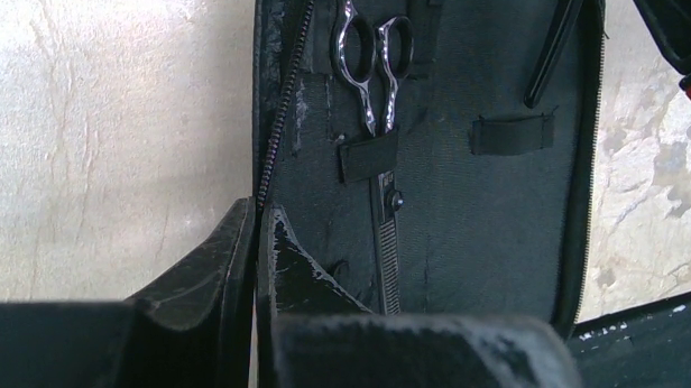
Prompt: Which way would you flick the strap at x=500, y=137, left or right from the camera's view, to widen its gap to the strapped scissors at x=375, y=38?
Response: right

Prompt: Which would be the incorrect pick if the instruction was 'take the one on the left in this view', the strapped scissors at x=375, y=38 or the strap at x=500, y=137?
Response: the strap

